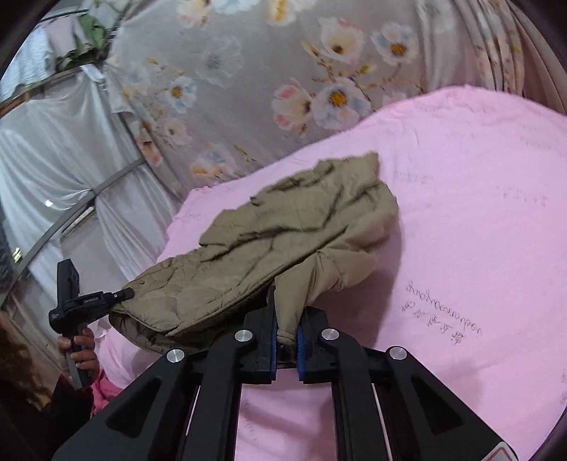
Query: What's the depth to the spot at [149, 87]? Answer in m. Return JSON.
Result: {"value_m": 0.677}
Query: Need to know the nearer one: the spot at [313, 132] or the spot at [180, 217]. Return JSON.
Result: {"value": "spot at [313, 132]"}
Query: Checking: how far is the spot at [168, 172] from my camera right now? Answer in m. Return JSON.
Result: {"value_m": 1.013}
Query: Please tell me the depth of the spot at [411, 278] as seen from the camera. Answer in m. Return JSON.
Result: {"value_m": 0.240}
